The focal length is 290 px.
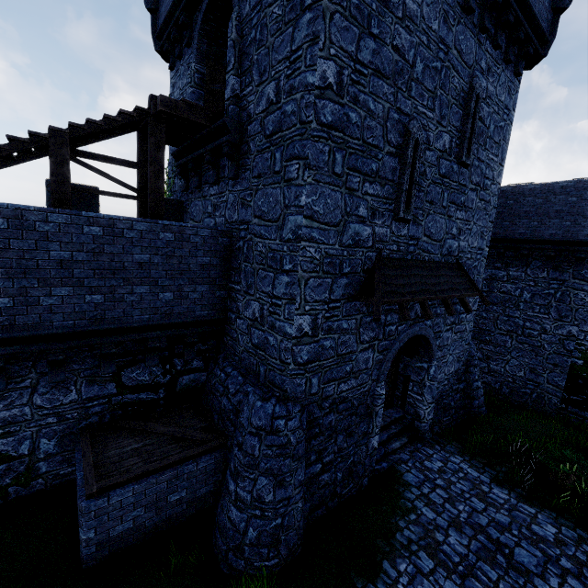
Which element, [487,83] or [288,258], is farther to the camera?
[487,83]

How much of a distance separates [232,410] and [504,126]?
43.1 ft

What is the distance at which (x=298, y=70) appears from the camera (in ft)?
18.9

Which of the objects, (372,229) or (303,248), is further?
(372,229)

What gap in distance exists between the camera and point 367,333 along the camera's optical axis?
782 cm

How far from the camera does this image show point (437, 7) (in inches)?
281

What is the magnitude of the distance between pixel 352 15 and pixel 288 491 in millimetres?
9542

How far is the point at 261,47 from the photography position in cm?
677

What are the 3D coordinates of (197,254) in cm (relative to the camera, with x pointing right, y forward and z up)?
(-255, 780, 104)

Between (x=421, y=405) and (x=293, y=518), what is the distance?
6.59 meters

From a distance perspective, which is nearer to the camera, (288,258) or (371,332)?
(288,258)

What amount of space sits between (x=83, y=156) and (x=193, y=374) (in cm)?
671

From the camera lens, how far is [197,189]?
1018 centimetres

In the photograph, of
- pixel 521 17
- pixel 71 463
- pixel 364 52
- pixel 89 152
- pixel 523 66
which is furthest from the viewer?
pixel 523 66

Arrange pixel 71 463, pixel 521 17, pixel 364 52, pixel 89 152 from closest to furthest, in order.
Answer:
pixel 364 52
pixel 71 463
pixel 89 152
pixel 521 17

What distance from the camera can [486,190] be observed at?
10.6 meters

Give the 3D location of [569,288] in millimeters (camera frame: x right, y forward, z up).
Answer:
(12379, 13227, 227)

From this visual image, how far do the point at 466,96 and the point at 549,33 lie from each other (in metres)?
5.30

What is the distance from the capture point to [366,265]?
23.9 feet

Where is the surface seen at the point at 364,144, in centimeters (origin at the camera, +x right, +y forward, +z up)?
(155, 648, 329)

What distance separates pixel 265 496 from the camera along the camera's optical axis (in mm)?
5961

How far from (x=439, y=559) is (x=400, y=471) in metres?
2.64

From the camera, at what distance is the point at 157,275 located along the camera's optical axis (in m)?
7.28
